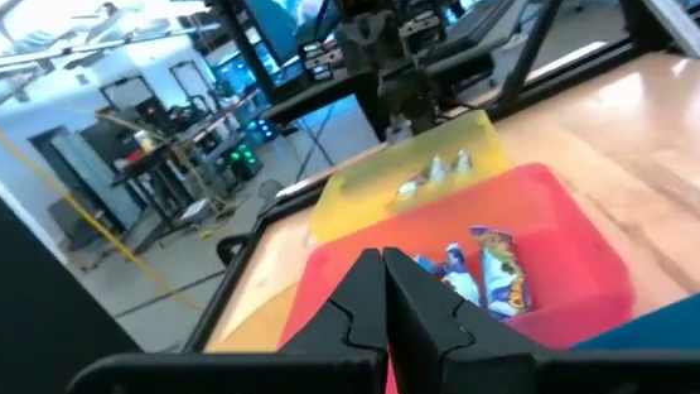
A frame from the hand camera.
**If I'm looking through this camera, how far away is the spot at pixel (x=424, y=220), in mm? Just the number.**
421

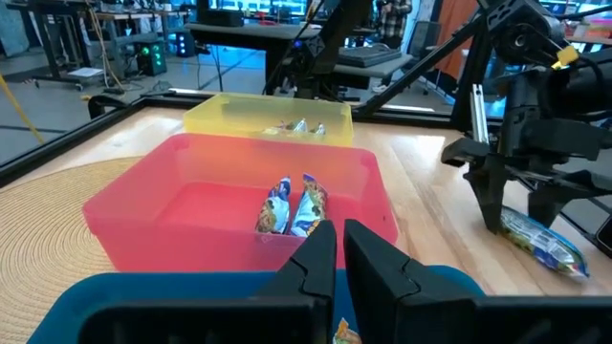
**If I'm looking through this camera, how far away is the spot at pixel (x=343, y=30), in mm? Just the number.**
591

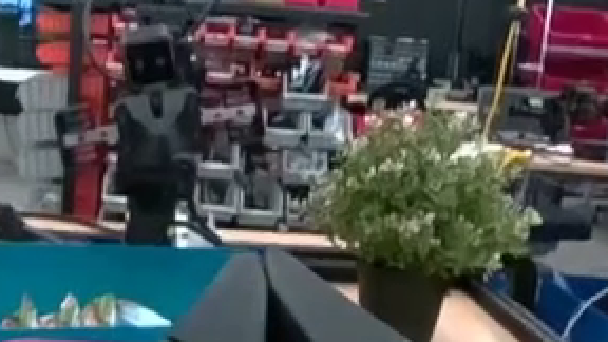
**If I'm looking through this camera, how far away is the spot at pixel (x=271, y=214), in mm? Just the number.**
2362

